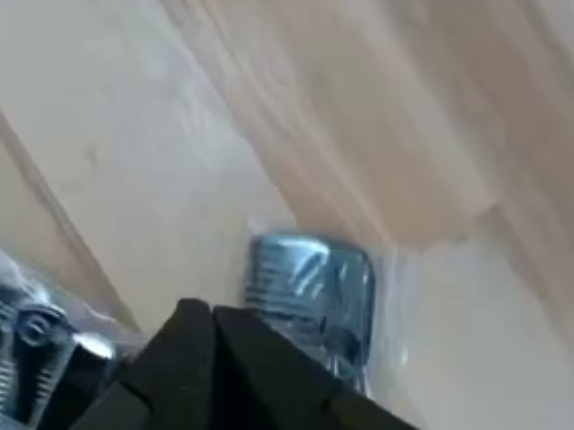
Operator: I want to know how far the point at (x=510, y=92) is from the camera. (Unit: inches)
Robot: 6.7 in
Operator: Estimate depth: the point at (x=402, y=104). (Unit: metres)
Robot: 0.163 m
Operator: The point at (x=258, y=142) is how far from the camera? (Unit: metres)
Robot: 0.152 m
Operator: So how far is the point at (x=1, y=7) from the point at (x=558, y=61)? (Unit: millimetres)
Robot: 133 mm
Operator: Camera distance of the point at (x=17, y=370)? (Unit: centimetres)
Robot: 13.2 cm
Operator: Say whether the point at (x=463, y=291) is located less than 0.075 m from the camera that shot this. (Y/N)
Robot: N
